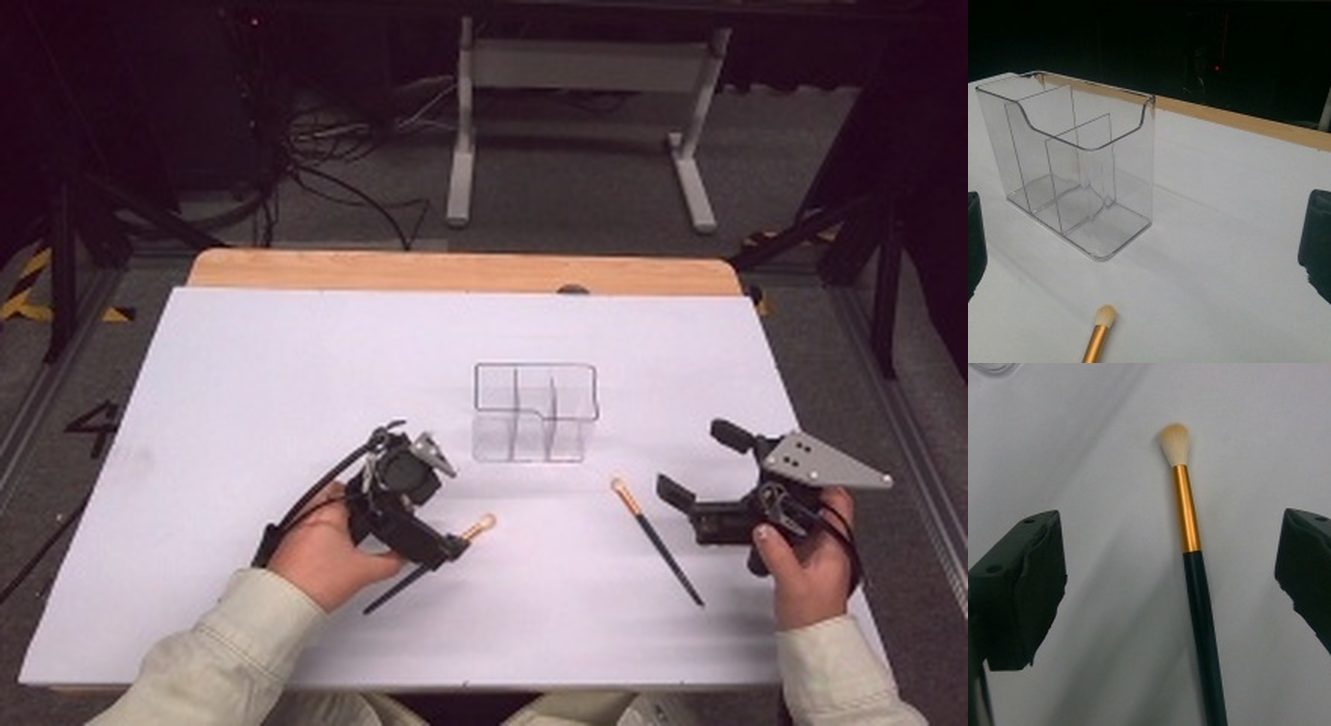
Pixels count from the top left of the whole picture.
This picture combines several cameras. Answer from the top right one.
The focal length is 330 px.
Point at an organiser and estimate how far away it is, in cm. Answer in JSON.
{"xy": [1068, 162], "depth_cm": 19.6}
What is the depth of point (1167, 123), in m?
0.43
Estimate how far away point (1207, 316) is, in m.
0.19
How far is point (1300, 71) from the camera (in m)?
1.56
